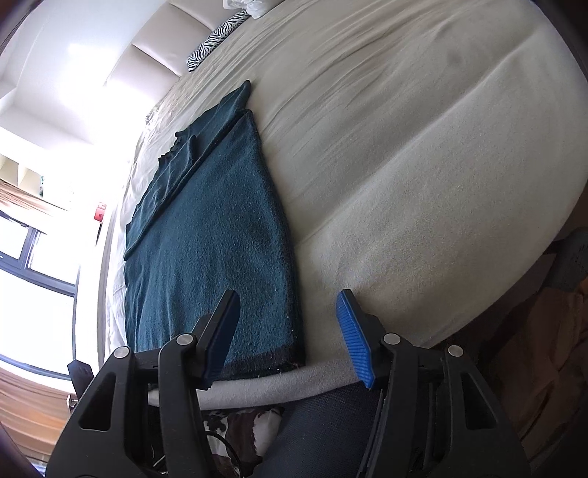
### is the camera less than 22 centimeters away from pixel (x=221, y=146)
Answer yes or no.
no

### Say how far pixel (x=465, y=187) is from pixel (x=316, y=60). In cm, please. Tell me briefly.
32.2 centimeters or so.

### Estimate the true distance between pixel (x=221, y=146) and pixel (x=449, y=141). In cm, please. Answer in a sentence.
The distance is about 34.2 centimeters.

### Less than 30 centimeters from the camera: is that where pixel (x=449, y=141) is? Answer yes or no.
yes

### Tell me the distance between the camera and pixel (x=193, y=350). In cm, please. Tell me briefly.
7.1 centimeters.

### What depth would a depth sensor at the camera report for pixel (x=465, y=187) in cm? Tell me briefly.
Looks like 11.2 centimeters.

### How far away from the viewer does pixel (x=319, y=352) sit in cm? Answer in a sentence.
The depth is 14.1 centimeters.

